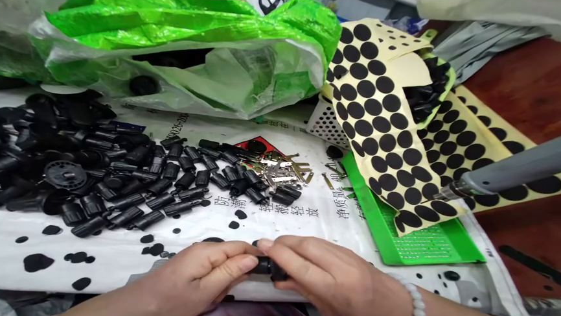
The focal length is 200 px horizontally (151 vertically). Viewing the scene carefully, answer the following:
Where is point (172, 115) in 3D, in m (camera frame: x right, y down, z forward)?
(-0.196, -0.100, 0.370)

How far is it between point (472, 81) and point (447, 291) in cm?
49.0

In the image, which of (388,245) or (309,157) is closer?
(388,245)

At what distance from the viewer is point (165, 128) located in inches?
13.43

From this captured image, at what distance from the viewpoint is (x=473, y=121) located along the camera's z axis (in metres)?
0.390

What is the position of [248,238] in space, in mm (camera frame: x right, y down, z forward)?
(-40, 133, 232)

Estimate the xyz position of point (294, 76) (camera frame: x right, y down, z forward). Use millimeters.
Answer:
(15, -130, 276)

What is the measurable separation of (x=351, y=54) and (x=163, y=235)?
46.4cm

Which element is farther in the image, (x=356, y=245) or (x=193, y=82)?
(x=193, y=82)

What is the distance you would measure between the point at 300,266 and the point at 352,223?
19.0 cm

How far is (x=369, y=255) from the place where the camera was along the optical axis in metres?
0.266

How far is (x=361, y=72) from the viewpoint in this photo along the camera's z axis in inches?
15.22

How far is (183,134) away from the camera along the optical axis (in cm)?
34.5

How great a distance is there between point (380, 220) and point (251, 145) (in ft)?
0.829

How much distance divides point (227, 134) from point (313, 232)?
26.6 cm

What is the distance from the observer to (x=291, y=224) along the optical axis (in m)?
0.266

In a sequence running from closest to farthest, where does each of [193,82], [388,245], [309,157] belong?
[388,245], [193,82], [309,157]

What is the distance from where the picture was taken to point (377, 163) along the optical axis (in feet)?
1.161

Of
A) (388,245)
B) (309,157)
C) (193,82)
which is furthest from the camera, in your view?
(309,157)

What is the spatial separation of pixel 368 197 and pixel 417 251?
12.3 cm

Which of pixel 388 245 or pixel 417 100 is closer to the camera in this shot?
pixel 388 245

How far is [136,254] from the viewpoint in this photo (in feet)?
0.584

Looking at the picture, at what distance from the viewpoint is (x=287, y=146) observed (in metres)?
0.401
